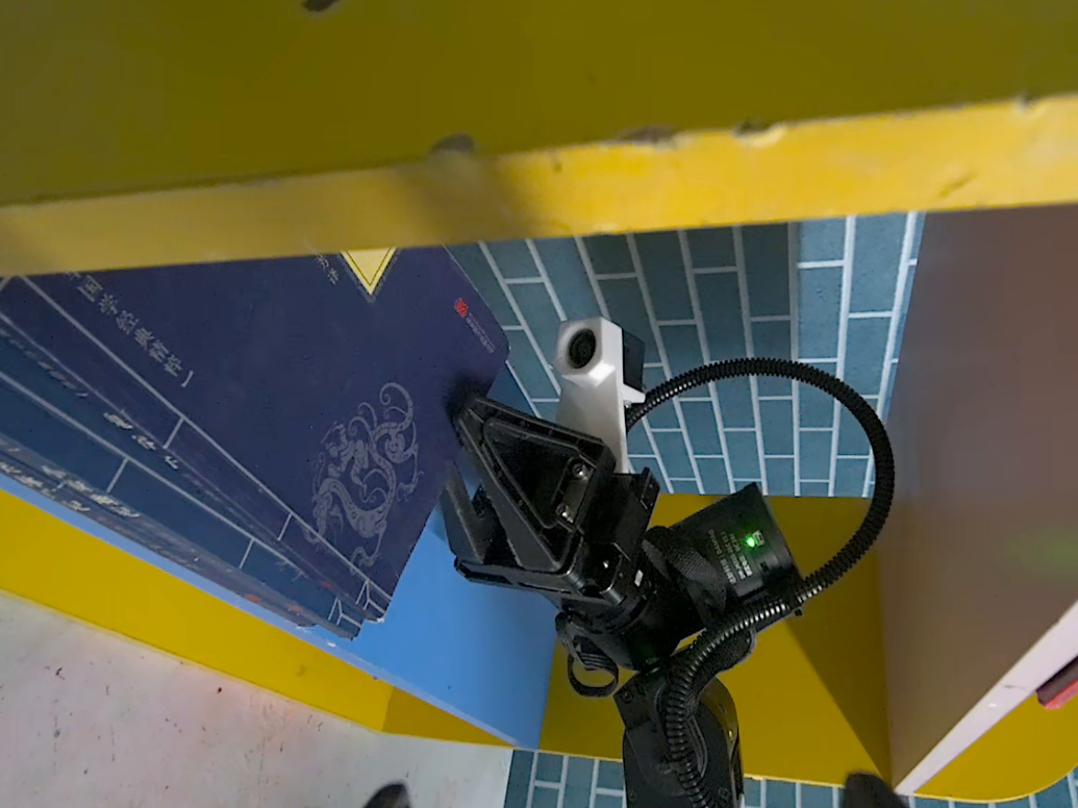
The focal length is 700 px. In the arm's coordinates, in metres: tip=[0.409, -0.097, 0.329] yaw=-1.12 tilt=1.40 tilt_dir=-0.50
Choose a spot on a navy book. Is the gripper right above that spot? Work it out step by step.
Navy book: pixel (226, 404)
Going straight down, the gripper lands: left of the image
Error right in the image: about 0.063 m
Error up in the image: about 0.061 m
Image right, in the arm's axes = (cos(yaw), sin(yaw)) = (cos(-1.12), sin(-1.12)) = (0.436, -0.900)
Image up, in the arm's axes = (-sin(yaw), cos(yaw)) = (0.900, 0.436)
Move = error right * image right + error up * image up = 0.063 * (0.436, -0.900) + 0.061 * (0.900, 0.436) = (0.082, -0.030) m
Target = tip + move = (0.409, -0.097) + (0.082, -0.030) = (0.491, -0.127) m
Length of the move = sqrt(0.082^2 + (-0.030)^2) = 0.087 m
Lined up (within 0.02 m)? 0.087 >= 0.02, so no
